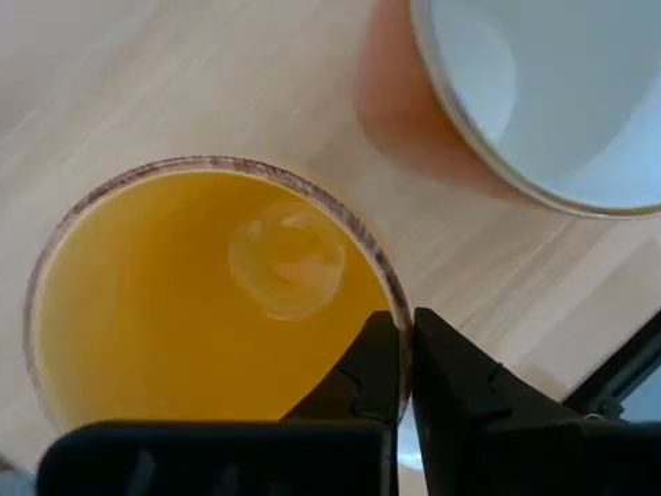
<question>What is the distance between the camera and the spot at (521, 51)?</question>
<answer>8.6 inches</answer>
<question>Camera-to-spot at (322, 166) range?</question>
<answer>8.5 inches</answer>
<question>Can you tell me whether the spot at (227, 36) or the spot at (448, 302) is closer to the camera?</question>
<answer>the spot at (227, 36)</answer>
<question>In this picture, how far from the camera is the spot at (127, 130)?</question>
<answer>8.0 inches</answer>
